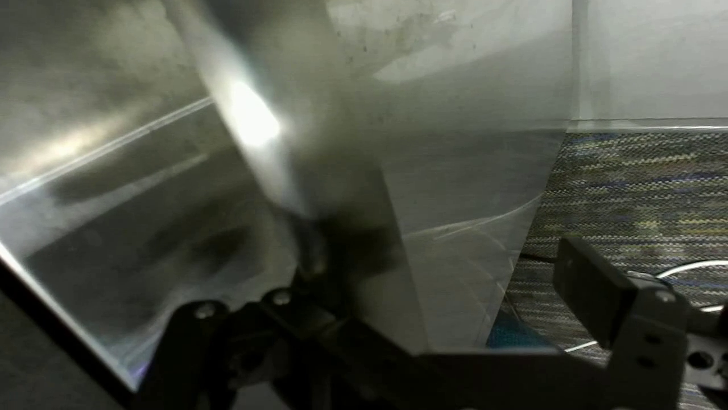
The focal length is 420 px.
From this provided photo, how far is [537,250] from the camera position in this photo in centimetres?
105.8

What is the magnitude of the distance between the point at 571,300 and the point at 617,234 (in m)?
0.92

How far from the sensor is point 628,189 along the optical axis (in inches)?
33.60

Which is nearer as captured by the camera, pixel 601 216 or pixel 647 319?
pixel 647 319

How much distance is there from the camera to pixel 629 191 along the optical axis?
2.807ft

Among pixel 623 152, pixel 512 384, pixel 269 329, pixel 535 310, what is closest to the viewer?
pixel 512 384

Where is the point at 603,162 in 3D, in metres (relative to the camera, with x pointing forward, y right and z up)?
(0.842, 0.482, 0.087)

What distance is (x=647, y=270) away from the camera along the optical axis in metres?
0.95

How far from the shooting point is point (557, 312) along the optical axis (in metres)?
1.16

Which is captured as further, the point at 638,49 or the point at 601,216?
the point at 601,216

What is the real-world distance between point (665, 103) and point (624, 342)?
82.3 cm

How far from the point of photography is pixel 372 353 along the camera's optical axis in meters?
0.09

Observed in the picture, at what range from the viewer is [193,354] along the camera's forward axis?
0.09 meters

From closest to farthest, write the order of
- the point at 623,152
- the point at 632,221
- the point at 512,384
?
the point at 512,384 → the point at 623,152 → the point at 632,221

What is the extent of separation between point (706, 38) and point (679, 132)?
0.17 metres

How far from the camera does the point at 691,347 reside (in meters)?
0.11

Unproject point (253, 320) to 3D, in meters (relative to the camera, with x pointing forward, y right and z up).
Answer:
(0.113, -0.030, -0.031)

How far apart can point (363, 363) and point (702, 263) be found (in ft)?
3.52

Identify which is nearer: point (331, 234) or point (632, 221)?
point (331, 234)

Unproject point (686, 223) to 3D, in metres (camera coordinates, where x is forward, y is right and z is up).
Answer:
(0.844, 0.650, -0.037)

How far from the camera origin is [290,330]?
0.10 meters

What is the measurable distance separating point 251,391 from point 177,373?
0.092 feet
